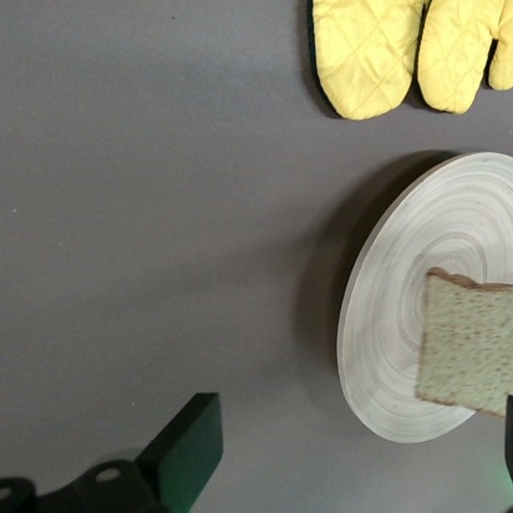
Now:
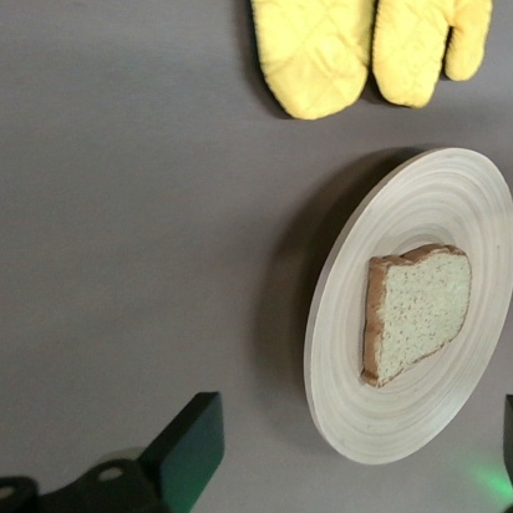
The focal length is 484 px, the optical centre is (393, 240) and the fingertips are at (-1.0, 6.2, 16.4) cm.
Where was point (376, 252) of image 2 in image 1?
[411, 245]
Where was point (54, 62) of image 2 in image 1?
[148, 64]
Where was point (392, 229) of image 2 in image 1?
[428, 225]
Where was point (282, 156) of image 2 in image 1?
[330, 151]
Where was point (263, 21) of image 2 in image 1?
[321, 33]
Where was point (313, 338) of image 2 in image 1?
[346, 315]
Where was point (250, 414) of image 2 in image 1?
[289, 382]
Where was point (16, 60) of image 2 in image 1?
[120, 62]
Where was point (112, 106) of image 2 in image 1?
[191, 101]
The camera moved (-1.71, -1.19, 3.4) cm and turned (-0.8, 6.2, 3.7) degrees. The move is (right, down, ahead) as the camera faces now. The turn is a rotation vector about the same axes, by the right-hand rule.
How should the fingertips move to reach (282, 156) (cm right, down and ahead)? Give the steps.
In image 1: (330, 151)
Lens distortion: small
Corrected for the turn = (330, 151) rotated by (0.8, -6.2, -3.7) degrees = (270, 148)
Parallax in x = 270 − 282 = -12 px
Pixels from centre = 270 − 393 = -123 px
Depth = (focal length × move right − pixels from centre × move ahead) / parallax = (484 × (-1.71) − (-123) × 3.4) / (-12) = (-827.64 − (-418.2)) / (-12) = -409.44 / (-12) = 34.1 cm
Right of the camera = (x − centre x) × depth / focal length = (282 − 393) × 34.1 / 484 = -7.8 cm
Down from the camera = (y − centre y) × depth / focal length = (156 − 240) × 34.1 / 484 = -5.9 cm
From the fingertips = (right, down, depth) − fingertips = (-7.8, -5.9, 34.1) − (-1.0, 6.2, 16.4) = (-6.8, -12.1, 17.7) cm
Between the fingers? no
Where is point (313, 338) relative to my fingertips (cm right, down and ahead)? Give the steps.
In image 1: (346, 315)
Lens distortion: small
Corrected for the turn = (346, 315) rotated by (0.8, -6.2, -3.7) degrees = (297, 314)
Parallax in y = 314 − 338 = -24 px
Pixels from centre = 314 − 240 = 74 px
Depth = (focal length × move down − pixels from centre × move ahead) / parallax = (484 × (-1.19) − 74 × 3.4) / (-24) = (-575.96 − 251.6) / (-24) = -827.56 / (-24) = 34.5 cm
Right of the camera = (x − centre x) × depth / focal length = (313 − 393) × 34.5 / 484 = -5.7 cm
Down from the camera = (y − centre y) × depth / focal length = (338 − 240) × 34.5 / 484 = 7.0 cm
From the fingertips = (right, down, depth) − fingertips = (-5.7, 7.0, 34.5) − (-1.0, 6.2, 16.4) = (-4.7, 0.8, 18.1) cm
Between the fingers? no
